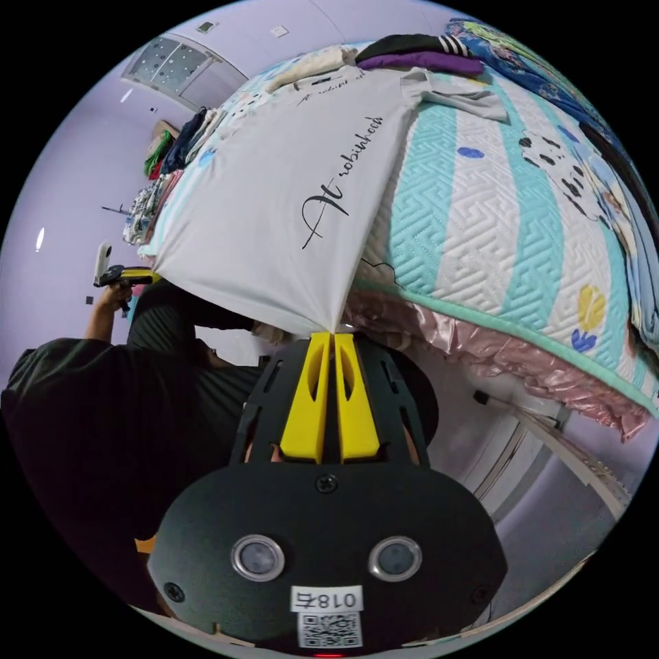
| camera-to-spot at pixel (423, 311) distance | 0.249m |
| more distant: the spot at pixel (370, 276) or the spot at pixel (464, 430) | the spot at pixel (464, 430) |
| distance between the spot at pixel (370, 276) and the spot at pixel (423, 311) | 0.091m |
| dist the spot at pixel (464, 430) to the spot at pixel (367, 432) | 0.837m |
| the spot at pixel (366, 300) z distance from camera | 0.305m |
